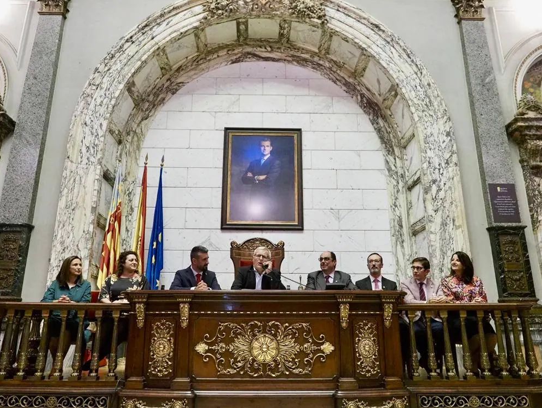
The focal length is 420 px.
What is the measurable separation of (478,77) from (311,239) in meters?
3.36

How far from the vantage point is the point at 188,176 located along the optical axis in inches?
258

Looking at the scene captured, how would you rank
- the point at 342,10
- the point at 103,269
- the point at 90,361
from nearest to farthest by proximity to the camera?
the point at 90,361, the point at 103,269, the point at 342,10

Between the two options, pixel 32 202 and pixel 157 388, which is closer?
pixel 157 388

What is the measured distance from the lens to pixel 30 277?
5.20 meters

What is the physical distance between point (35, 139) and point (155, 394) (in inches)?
162

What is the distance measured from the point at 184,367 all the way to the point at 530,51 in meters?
6.52

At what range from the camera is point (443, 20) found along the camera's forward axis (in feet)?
21.4

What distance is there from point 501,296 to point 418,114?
103 inches

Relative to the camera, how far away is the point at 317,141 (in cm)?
680

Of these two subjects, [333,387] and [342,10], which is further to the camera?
[342,10]

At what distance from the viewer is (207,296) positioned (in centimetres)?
333

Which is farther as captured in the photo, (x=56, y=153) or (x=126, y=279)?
(x=56, y=153)

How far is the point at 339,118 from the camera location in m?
6.94

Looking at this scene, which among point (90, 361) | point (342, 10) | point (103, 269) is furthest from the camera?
point (342, 10)

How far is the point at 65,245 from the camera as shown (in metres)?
5.26

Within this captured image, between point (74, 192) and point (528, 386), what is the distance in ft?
17.3

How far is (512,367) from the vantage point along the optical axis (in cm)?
347

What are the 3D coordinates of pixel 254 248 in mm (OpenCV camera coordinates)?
(-209, 578, 5511)

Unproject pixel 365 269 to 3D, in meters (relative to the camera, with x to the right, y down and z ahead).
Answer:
(1.39, 0.96, 6.23)

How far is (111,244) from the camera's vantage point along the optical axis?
549 centimetres

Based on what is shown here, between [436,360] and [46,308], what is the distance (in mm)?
3259

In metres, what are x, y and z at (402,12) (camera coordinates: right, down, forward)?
(2.03, -2.94, 6.52)
